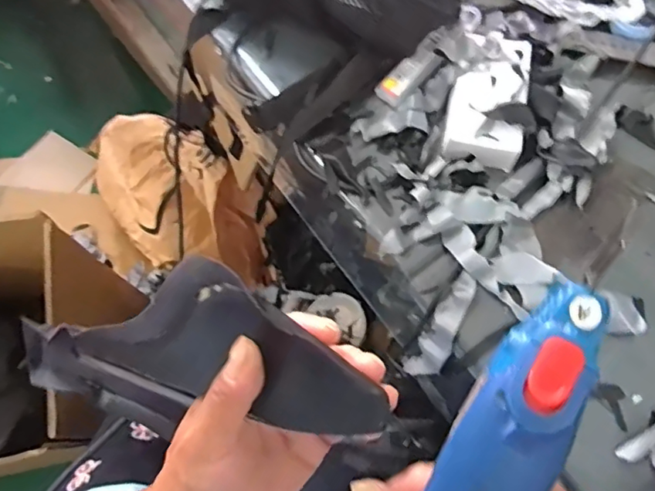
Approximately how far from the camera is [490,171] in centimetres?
48.5

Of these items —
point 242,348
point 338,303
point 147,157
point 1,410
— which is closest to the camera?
point 242,348

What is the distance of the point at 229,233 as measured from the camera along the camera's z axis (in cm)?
108.6

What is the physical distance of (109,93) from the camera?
1.703 metres

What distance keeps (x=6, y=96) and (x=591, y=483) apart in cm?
173.4

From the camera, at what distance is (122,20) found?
1520 millimetres

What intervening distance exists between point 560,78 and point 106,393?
0.465 meters

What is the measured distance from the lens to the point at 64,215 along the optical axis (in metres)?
1.394

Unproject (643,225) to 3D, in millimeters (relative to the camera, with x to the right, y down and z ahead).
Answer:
(280, -18, 474)

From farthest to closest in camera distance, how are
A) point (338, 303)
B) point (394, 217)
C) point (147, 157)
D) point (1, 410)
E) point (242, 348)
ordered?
point (147, 157) > point (338, 303) > point (1, 410) > point (394, 217) > point (242, 348)

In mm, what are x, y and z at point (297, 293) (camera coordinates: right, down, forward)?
(-62, 101, 1144)

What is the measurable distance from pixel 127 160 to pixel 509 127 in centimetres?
96.5

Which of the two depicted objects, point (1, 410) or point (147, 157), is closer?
point (1, 410)

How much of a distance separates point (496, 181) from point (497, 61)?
0.111 metres

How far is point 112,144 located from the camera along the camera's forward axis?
1278 millimetres

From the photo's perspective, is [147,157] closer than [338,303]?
No

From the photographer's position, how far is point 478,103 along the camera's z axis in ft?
1.590

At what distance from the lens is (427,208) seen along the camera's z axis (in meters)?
0.468

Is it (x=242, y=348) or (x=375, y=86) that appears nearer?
(x=242, y=348)

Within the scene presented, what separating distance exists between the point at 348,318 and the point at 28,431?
1.766 feet

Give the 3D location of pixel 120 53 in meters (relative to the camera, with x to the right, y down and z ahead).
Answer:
(-0.629, -0.584, 1.676)

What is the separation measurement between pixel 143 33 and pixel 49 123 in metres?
0.421

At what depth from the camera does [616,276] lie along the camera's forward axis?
0.460m
